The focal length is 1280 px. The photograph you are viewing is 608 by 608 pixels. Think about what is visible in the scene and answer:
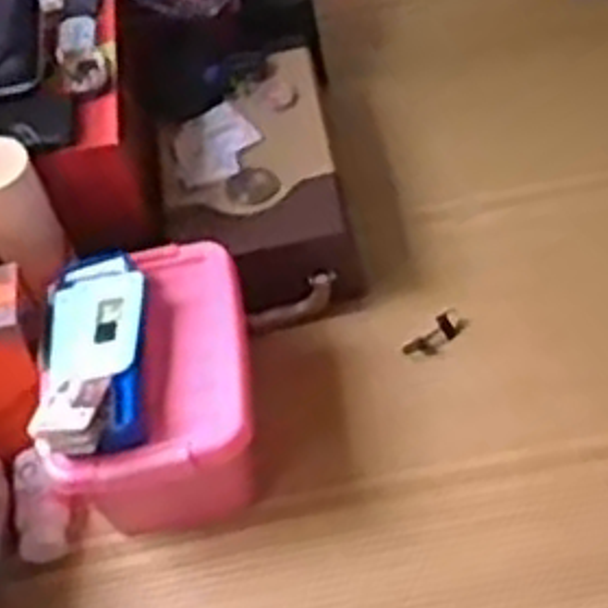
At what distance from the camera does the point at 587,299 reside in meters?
1.357

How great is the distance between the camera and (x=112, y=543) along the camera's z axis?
130.5cm

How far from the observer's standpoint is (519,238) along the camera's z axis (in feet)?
4.511

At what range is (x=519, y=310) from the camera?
1369 mm

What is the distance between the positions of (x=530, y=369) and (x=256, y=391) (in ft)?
0.967

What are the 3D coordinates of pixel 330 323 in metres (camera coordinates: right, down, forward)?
(0.029, 0.021, 1.393)

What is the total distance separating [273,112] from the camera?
1502 millimetres

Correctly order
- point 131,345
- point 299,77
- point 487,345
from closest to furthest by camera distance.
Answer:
1. point 131,345
2. point 487,345
3. point 299,77

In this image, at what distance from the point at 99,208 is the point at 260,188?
0.181 m

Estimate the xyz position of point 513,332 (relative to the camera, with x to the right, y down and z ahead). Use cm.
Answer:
(22.6, 3.1, 137.0)

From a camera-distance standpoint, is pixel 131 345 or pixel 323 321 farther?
pixel 323 321

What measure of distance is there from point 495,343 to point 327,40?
58.0 cm

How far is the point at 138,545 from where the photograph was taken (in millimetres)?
1299

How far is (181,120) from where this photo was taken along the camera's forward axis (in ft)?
5.020

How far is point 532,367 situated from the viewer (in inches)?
53.80

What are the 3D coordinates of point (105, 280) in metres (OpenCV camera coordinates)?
(-0.192, -0.024, 1.277)

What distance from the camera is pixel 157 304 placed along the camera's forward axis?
1.273 metres

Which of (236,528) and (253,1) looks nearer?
(236,528)

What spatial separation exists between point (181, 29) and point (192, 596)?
2.149ft

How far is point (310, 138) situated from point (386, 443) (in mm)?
369

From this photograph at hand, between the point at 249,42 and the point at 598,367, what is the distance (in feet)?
1.912

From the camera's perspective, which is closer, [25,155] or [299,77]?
[25,155]

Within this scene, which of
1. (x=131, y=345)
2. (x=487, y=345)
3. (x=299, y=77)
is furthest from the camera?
(x=299, y=77)
